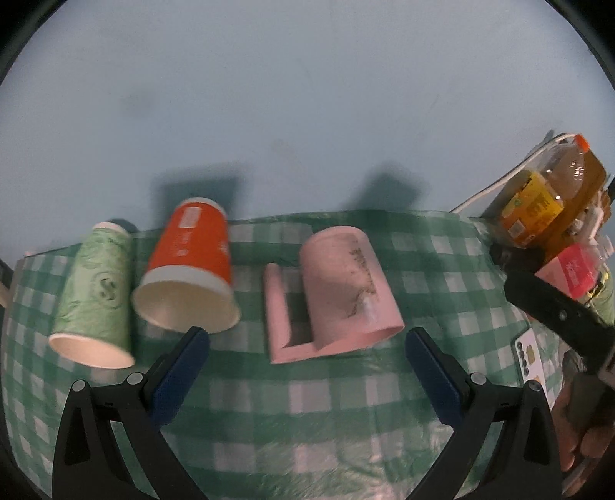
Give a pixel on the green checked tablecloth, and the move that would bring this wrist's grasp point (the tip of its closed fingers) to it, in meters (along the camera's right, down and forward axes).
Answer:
(308, 404), offset (0.002, 0.092, 0.048)

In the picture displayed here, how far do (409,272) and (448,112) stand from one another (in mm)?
191

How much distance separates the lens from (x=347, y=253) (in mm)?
182

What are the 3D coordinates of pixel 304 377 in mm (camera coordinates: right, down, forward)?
(-1, 105, 191)

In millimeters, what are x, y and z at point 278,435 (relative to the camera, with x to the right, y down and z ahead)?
(-23, 150, 160)

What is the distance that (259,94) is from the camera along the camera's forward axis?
0.150 metres

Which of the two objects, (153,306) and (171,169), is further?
(171,169)

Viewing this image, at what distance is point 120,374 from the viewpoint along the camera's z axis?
15.6 cm

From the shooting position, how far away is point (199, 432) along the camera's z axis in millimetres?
148

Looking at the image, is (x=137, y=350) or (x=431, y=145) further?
(x=431, y=145)

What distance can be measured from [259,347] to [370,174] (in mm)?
214

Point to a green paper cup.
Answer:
[92,292]

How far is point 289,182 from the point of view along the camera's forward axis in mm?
240

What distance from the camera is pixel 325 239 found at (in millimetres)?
195

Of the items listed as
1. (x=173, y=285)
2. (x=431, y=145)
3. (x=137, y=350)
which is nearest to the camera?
(x=173, y=285)

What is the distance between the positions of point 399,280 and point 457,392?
211mm

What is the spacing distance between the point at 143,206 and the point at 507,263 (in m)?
0.516

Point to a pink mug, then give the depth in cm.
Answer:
[346,285], 16.8 cm

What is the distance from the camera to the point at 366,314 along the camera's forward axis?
154mm

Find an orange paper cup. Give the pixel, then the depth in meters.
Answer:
(188, 269), 0.144 meters

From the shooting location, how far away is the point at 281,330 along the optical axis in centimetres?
19.3
